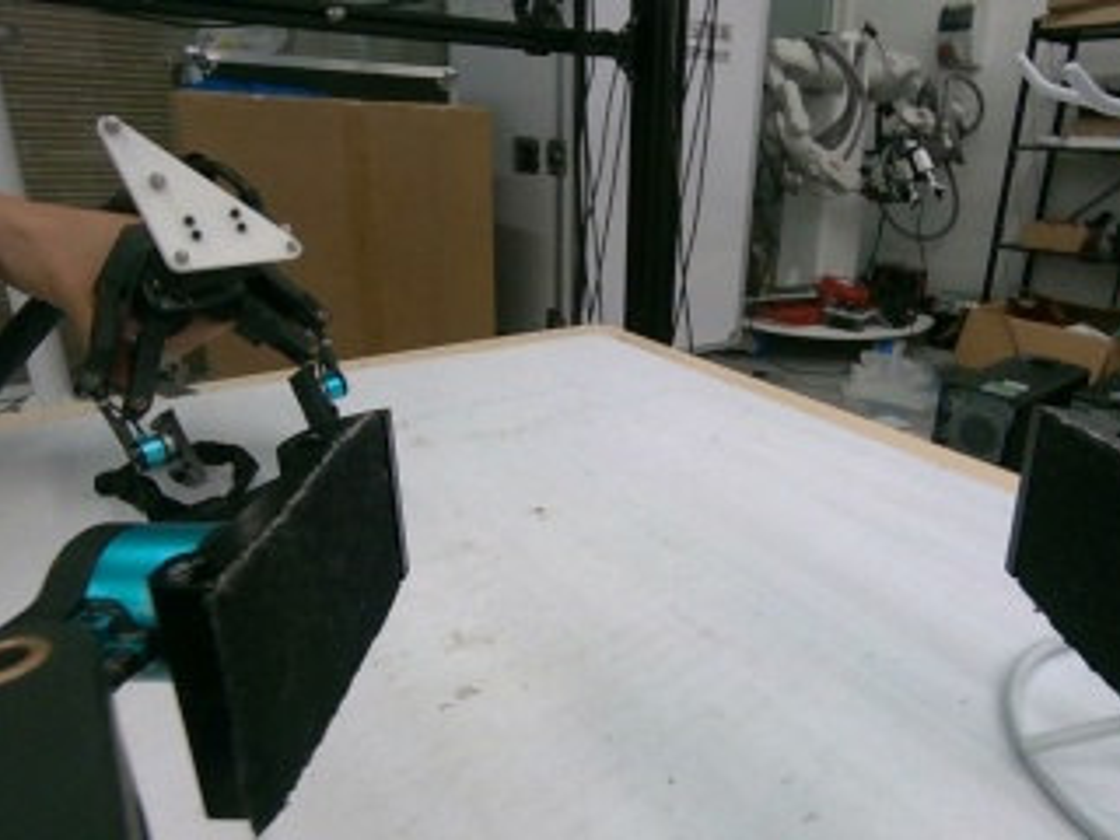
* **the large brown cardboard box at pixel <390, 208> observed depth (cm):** 194.1
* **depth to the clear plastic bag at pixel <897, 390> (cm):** 262.8
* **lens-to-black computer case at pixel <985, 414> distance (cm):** 156.4
